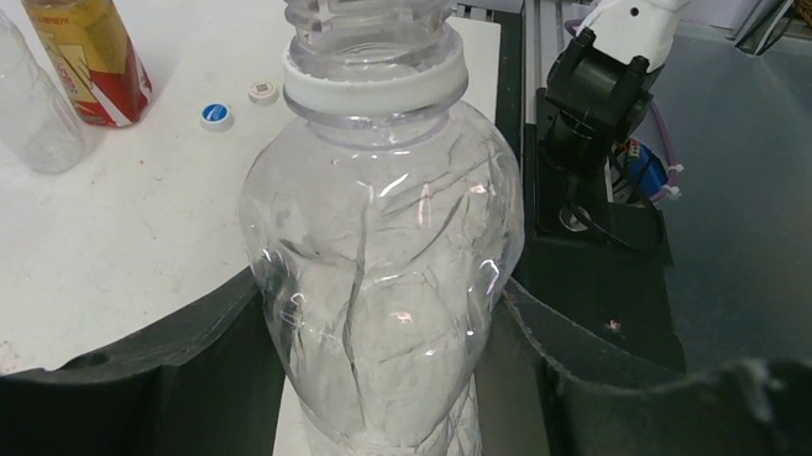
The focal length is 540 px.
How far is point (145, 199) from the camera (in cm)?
48.8
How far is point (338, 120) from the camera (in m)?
0.086
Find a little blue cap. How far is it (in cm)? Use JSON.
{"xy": [215, 115], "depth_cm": 54.0}
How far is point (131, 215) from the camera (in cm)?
47.8
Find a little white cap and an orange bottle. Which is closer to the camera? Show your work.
Little white cap: pixel (263, 90), depth ≈ 57.7 cm
Orange bottle: pixel (83, 27), depth ≈ 44.7 cm
Comparison: 44.7 < 57.7
Closer: orange bottle
